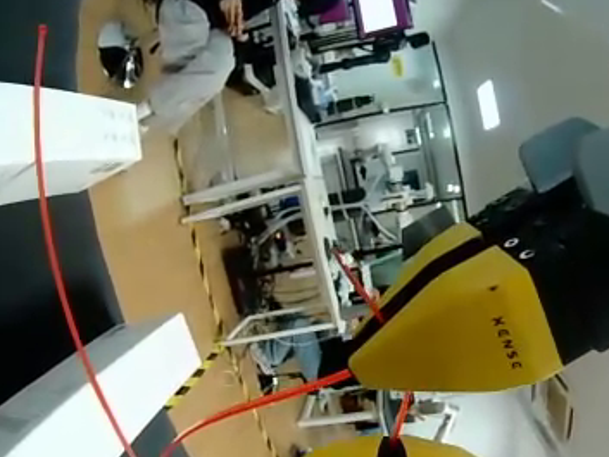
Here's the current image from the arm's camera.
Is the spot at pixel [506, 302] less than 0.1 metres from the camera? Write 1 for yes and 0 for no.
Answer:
1
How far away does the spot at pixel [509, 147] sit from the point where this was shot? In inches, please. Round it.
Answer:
149
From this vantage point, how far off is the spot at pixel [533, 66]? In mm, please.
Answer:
2693
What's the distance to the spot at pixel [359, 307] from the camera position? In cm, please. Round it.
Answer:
177
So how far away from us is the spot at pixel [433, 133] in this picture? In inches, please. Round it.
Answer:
214
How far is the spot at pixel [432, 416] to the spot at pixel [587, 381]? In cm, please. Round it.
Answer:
152
